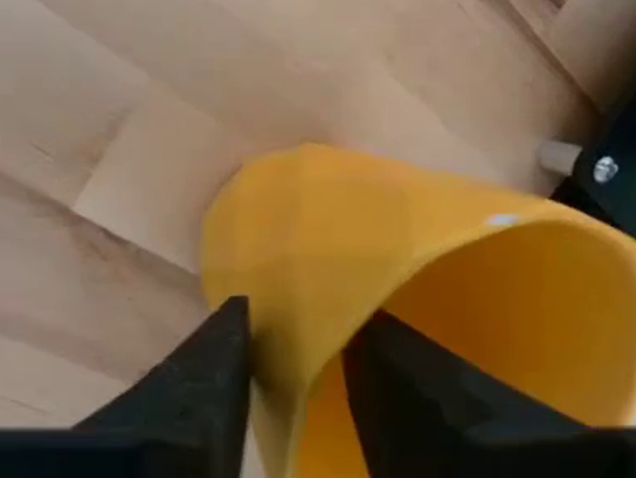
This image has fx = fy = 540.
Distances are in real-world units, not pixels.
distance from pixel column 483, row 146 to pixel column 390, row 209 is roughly eleven centimetres
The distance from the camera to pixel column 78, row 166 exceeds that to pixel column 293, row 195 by two centimetres.
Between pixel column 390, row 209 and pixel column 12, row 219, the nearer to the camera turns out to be pixel column 390, row 209.
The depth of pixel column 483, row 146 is twenty centimetres.
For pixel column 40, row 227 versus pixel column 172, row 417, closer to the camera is pixel column 172, row 417.
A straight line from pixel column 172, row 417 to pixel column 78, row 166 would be eleven centimetres long.
